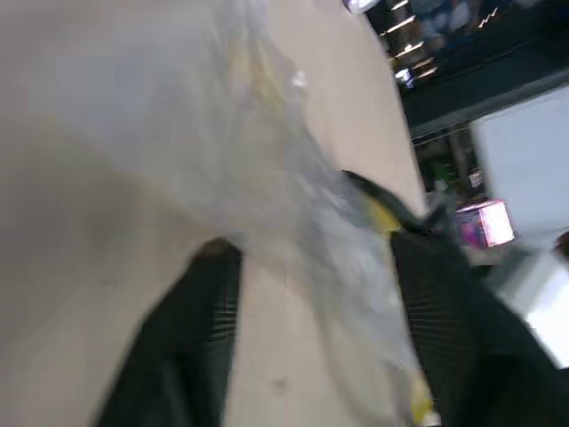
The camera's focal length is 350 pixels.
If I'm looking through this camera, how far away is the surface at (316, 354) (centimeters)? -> That's 18.6cm.
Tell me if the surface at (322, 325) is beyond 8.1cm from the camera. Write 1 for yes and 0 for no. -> 1
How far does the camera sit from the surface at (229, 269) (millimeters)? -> Depth: 84mm.
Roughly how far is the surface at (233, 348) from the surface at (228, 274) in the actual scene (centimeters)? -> Somewhere around 1.9cm.
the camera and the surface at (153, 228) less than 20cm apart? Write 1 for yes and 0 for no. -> 1
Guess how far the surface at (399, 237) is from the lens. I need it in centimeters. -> Maybe 10.0cm.
